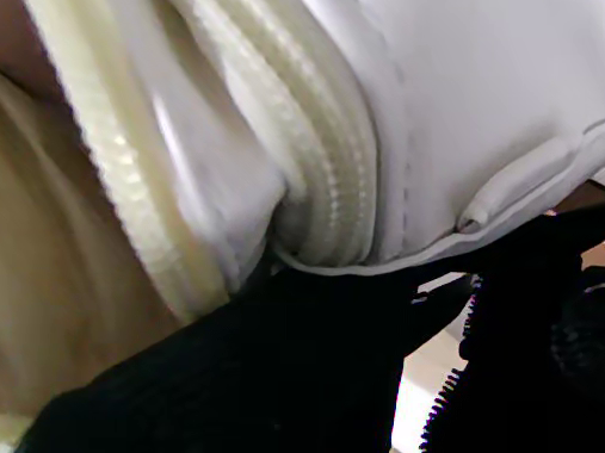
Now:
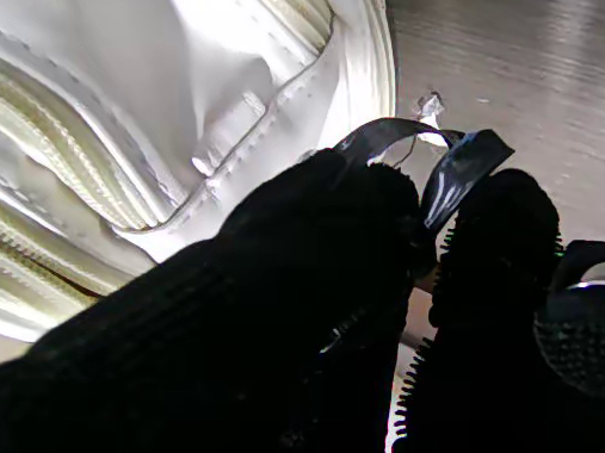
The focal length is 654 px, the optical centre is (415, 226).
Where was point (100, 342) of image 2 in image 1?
on the gripper
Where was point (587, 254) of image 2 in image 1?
on the gripper
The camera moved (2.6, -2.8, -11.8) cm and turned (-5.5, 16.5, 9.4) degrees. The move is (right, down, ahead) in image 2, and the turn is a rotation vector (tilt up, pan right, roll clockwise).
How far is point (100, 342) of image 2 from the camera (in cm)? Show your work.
Same point in image 1: it moves with the camera, so can't triangulate
Depth by eye: about 6.3 cm
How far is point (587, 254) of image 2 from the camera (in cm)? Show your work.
Same point in image 1: it moves with the camera, so can't triangulate
Depth by eye: about 9.8 cm
